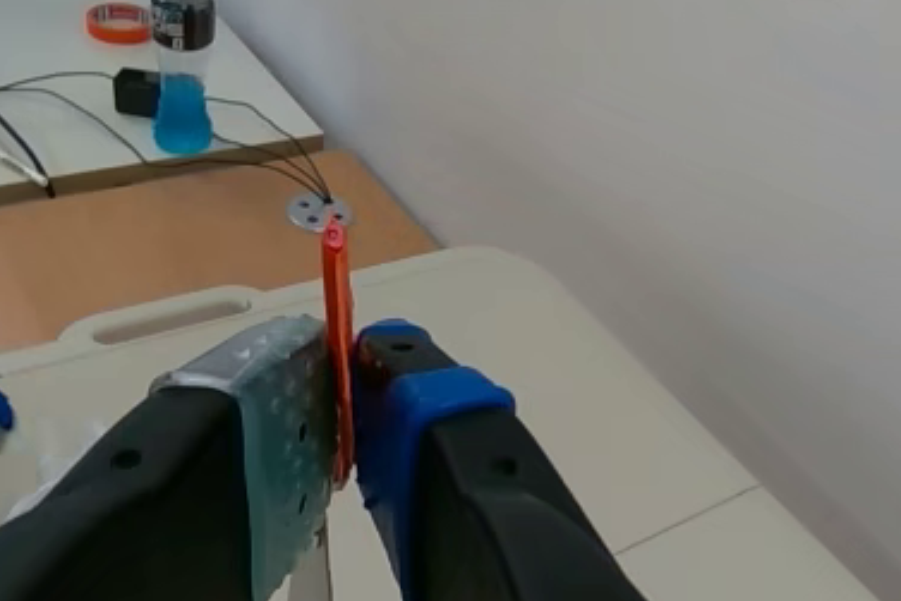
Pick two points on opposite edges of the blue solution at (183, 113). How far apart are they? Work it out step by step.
True span: about 9.2 cm
Endpoints: (183, 75), (183, 154)
Span in the image = 154 - 75 = 79 px
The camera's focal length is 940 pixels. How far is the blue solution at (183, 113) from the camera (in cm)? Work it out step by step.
Depth = focal length * true span / span in the image = 940 * 9.2 / 79 = 109.5 cm
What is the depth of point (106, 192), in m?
1.055
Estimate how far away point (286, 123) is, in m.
1.207
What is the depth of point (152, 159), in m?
1.093
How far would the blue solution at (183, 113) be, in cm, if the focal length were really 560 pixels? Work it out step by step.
Depth = focal length * true span / span in the image = 560 * 9.2 / 79 = 65.2 cm
